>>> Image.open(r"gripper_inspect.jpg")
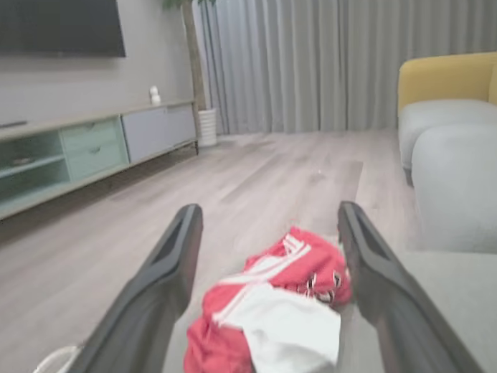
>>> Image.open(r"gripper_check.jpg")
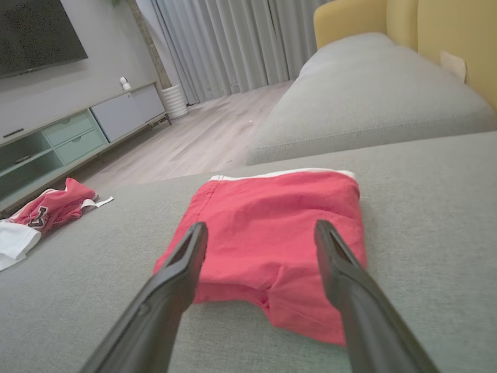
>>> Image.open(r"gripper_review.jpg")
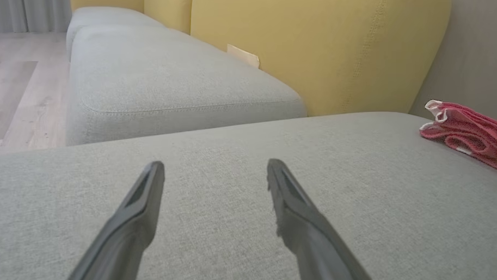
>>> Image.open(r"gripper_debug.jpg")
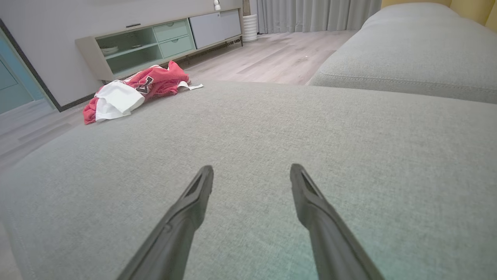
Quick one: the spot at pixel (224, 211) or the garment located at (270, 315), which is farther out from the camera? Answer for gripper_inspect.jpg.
The spot at pixel (224, 211) sits farther back.
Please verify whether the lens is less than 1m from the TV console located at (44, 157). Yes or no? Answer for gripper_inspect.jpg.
No
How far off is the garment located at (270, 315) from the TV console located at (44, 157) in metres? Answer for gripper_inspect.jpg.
About 1.92m, straight-line.
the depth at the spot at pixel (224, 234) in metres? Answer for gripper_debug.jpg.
Maybe 0.15m.
